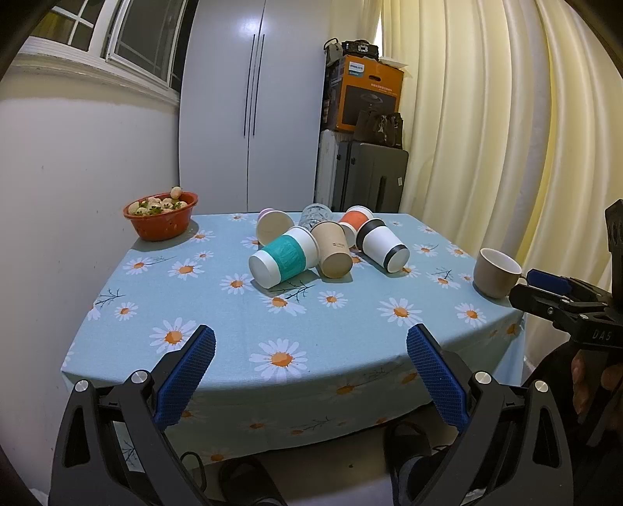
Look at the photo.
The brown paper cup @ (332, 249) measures 4.7 cm across.
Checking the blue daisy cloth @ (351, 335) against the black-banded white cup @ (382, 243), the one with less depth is the blue daisy cloth.
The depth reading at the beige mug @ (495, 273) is 33.2 cm.
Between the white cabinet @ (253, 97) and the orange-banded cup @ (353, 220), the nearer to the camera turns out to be the orange-banded cup.
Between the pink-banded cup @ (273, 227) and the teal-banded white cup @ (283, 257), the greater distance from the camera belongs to the pink-banded cup.
